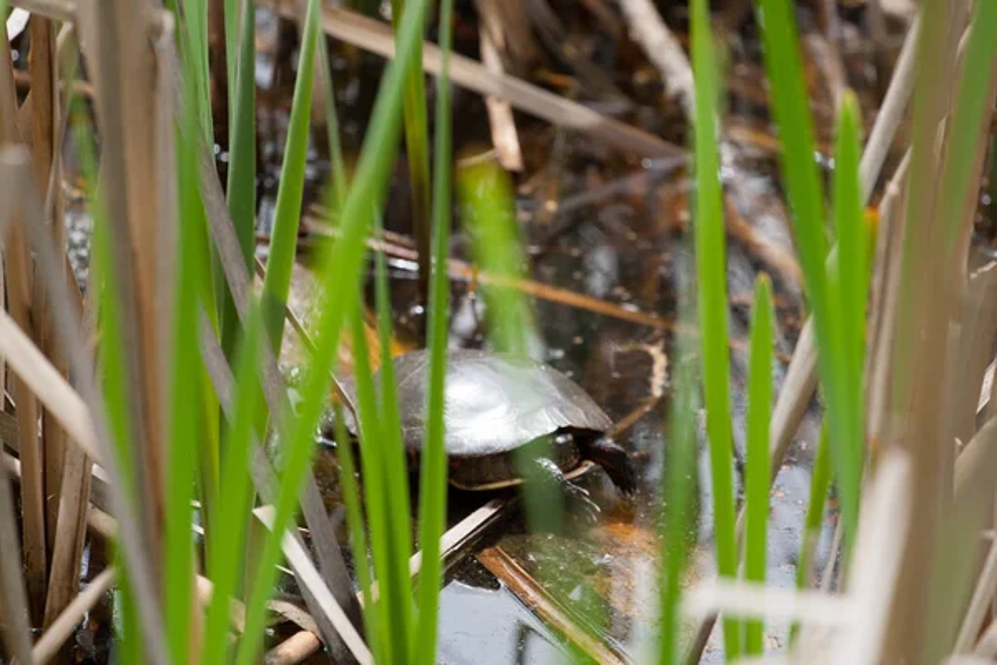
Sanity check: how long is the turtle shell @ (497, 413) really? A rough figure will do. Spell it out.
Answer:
thirteen centimetres
